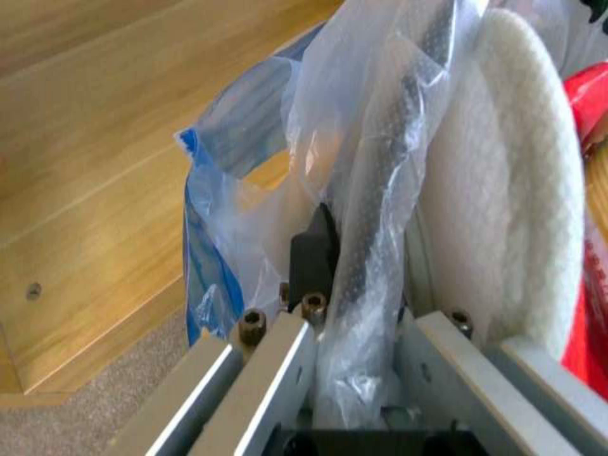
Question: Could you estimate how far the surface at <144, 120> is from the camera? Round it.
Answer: 40 cm

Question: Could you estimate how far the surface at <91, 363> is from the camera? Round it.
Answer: 35 cm

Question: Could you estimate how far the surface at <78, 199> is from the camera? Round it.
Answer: 35 cm

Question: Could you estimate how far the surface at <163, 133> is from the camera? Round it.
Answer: 39 cm

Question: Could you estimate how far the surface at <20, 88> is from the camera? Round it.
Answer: 38 cm

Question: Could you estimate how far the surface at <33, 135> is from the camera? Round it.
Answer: 37 cm

